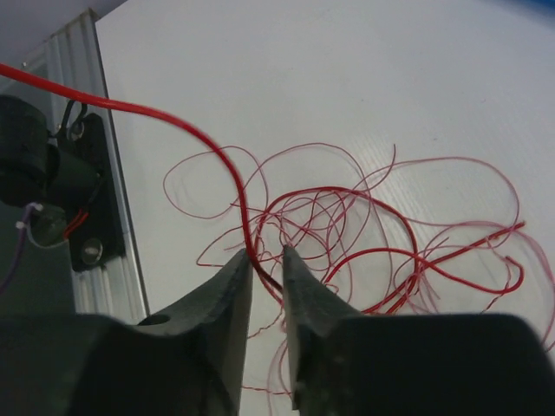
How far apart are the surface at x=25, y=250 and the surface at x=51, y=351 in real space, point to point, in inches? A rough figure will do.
20 inches

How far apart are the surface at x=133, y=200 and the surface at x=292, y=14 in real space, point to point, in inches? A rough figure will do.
11 inches

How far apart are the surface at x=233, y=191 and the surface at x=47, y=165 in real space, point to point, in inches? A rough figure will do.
7 inches

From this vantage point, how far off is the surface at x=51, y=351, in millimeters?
32 millimeters

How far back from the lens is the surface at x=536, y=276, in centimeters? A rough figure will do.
24 centimeters

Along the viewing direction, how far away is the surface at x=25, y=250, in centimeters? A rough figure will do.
43 centimeters

